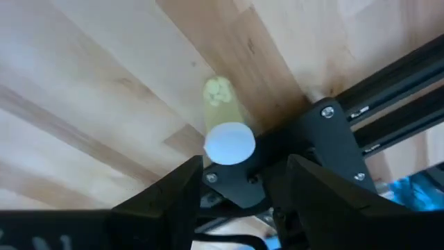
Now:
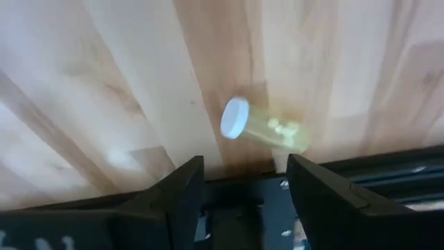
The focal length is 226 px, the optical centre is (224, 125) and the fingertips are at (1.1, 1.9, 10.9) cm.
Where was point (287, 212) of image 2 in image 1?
[346, 148]
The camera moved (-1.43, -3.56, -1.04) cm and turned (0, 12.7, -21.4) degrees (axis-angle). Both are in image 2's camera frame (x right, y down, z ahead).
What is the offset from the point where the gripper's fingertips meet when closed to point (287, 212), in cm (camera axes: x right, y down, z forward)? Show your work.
Same point in image 1: (346, 148)
Lens distortion: small
With the camera's turn undone = (346, 148) rotated by (0, -12.7, 21.4) degrees = (273, 177)
Shift in y = 177 - 212 = -35 px
Pixels from centre = 177 - 125 = 52 px
Depth = (focal length · move down - pixels from centre · move ahead) / shift = (226 · (-3.56) - 52 · (-1.04)) / (-35) = (-804.56 - (-54.08)) / (-35) = -750.48 / (-35) = 21.4 cm
Right of the camera = (x - centre x) · depth / focal length = (287 - 224) · 21.4 / 226 = 6.0 cm
Down from the camera = (y - centre y) · depth / focal length = (212 - 125) · 21.4 / 226 = 8.2 cm
From the fingertips = (right, down, depth) - fingertips = (6.0, 8.2, 21.4) - (1.1, 1.9, 10.9) = (4.9, 6.3, 10.5) cm
If I closed now, would that point be between the fingertips? no
